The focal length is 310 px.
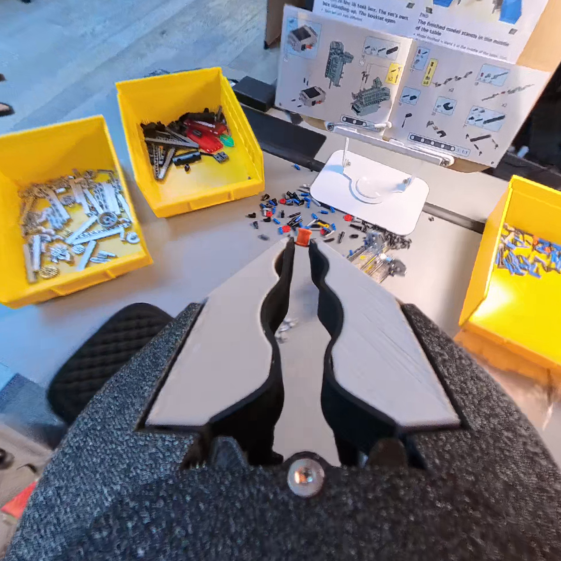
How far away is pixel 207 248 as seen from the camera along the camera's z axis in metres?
0.586

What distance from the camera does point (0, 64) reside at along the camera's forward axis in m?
2.009

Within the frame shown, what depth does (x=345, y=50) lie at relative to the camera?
0.411m

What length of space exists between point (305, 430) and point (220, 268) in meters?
0.299

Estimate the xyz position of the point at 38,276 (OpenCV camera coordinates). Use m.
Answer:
(-0.397, -0.007, 0.557)

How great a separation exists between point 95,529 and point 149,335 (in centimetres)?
47.6

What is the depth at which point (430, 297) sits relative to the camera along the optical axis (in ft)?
1.762

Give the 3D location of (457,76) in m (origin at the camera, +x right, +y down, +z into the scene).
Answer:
(0.244, -0.280, 0.408)

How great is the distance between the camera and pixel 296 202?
631 millimetres

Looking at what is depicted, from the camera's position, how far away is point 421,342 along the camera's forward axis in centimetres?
8.0

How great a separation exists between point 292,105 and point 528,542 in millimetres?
544

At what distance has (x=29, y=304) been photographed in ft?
1.760

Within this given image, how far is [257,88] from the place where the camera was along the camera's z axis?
76.7cm

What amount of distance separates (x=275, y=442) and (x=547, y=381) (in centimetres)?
43.4

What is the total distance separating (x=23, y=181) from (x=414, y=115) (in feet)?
2.326

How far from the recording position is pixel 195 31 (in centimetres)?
225.1

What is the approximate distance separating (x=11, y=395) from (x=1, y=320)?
2.765ft

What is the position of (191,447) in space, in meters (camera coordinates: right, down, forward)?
(-0.017, 0.032, 0.062)
